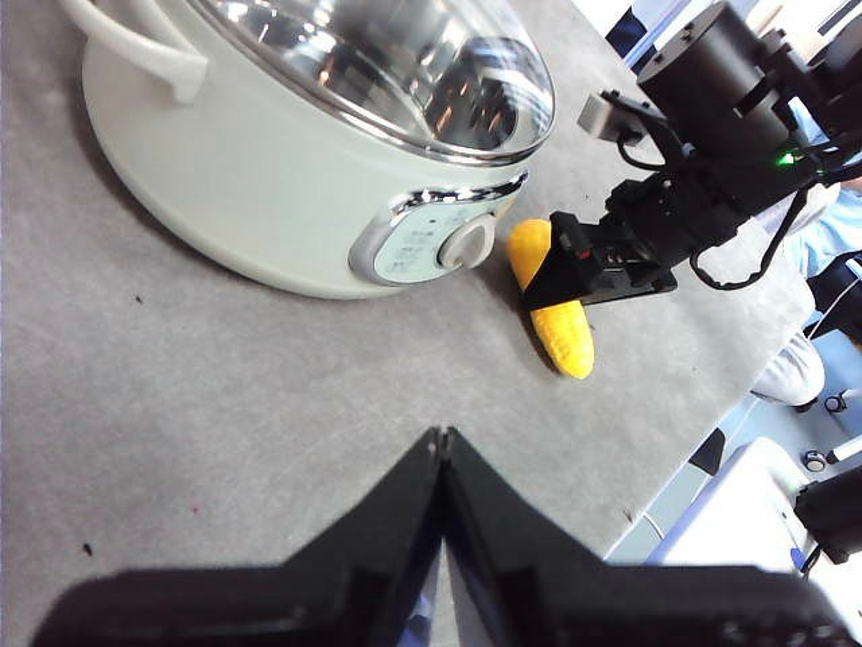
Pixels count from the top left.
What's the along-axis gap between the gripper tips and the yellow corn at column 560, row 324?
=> Still 31.6 centimeters.
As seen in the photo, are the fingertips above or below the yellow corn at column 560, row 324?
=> In the photo, the fingertips are below the yellow corn at column 560, row 324.
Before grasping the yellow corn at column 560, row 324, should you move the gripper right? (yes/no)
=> Yes
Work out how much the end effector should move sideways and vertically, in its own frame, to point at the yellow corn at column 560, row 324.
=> It's 8.7 centimeters to the right and 8.6 centimeters down.
